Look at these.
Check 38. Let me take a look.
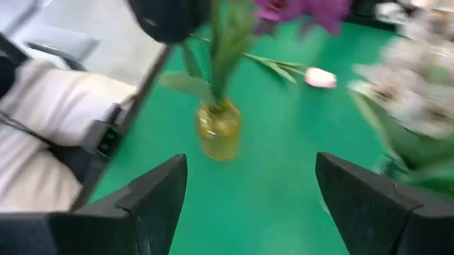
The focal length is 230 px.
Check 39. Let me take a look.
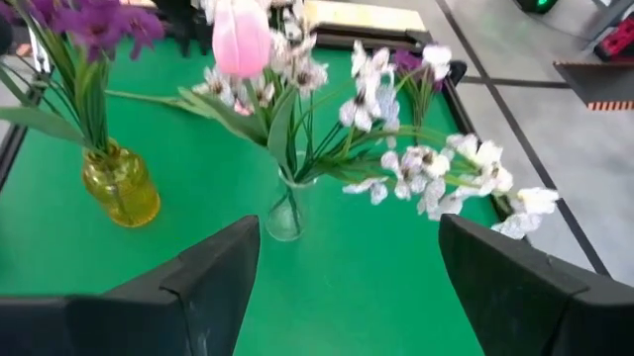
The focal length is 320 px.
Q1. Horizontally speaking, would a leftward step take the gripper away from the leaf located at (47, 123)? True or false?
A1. False

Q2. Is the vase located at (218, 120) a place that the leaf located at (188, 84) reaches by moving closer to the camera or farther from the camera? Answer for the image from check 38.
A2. Farther

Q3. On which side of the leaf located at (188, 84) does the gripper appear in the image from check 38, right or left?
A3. Right

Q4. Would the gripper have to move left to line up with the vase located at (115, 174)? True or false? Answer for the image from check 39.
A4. True

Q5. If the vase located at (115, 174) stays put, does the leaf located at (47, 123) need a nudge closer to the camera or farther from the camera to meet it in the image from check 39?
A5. Farther

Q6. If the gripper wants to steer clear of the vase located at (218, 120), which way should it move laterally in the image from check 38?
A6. Right

